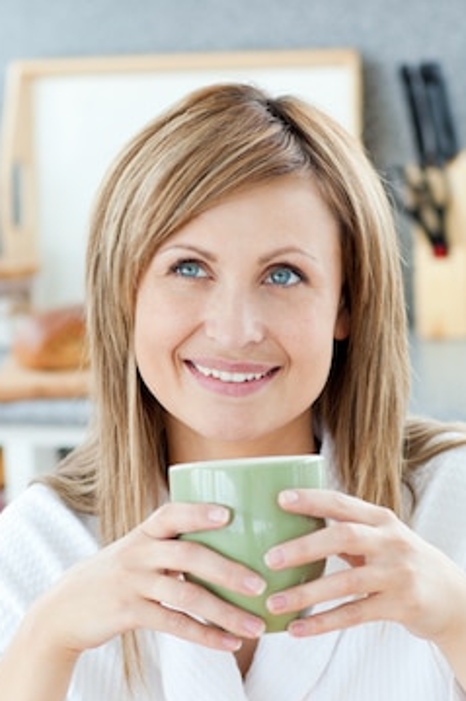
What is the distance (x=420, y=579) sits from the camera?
3.98 ft

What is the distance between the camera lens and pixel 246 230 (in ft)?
4.65

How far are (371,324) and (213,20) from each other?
1727mm

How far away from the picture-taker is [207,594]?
1145mm

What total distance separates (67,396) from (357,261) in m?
1.22

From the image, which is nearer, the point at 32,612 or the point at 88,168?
the point at 32,612

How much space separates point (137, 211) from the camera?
1442mm

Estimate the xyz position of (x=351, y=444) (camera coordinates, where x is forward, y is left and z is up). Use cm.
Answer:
(155, -9, -7)

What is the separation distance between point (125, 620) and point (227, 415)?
245mm

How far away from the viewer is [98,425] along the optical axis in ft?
5.12

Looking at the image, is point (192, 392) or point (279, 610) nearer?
point (279, 610)

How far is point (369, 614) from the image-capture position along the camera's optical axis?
120cm

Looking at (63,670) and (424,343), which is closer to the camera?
(63,670)

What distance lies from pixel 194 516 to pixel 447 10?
201cm

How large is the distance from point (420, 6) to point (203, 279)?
169cm

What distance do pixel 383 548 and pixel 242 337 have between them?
0.82 feet

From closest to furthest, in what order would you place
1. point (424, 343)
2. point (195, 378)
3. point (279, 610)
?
point (279, 610)
point (195, 378)
point (424, 343)

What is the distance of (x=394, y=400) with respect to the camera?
5.07 feet

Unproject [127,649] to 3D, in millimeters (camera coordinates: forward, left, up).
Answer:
(1475, 79, -226)

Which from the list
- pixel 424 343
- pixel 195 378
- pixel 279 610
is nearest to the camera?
pixel 279 610

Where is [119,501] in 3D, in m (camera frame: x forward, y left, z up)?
(1.52, 0.09, -0.12)

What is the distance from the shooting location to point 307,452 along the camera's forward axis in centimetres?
159

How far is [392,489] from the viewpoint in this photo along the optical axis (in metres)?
1.54
